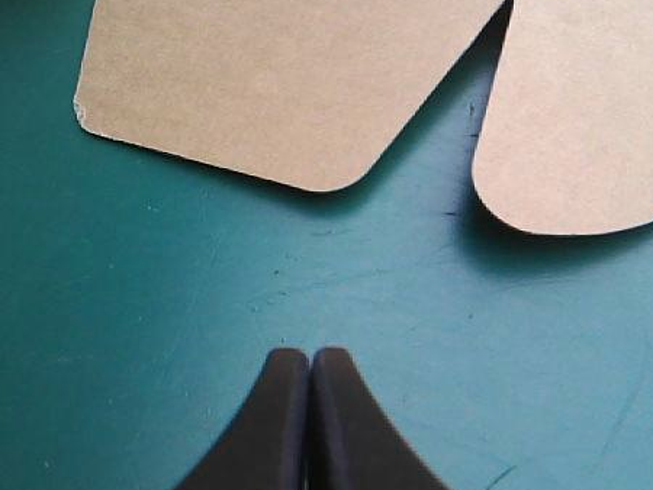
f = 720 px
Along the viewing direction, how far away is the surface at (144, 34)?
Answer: 29.2 cm
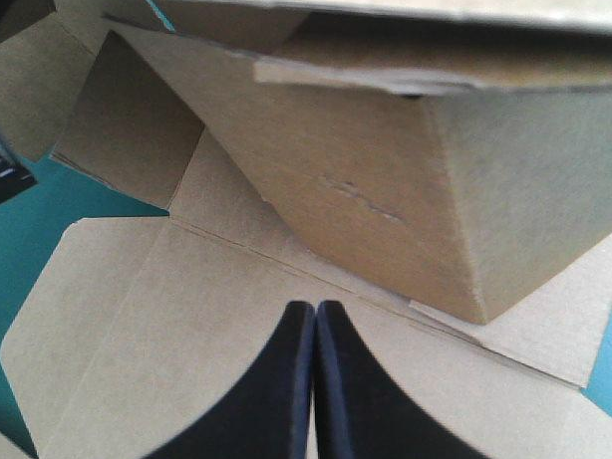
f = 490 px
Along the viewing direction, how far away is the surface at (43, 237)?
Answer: 40.9 cm
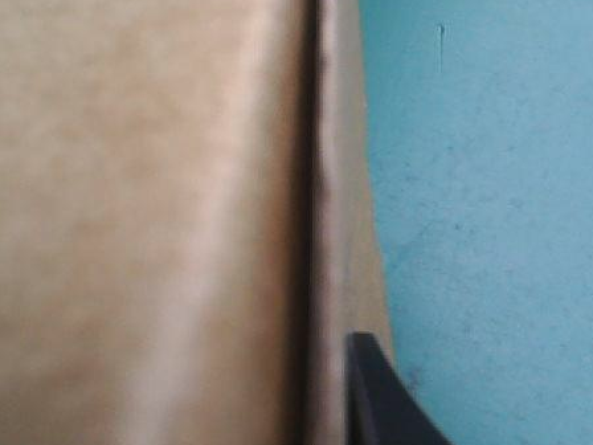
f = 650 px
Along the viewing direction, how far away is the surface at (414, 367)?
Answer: 22.5 cm
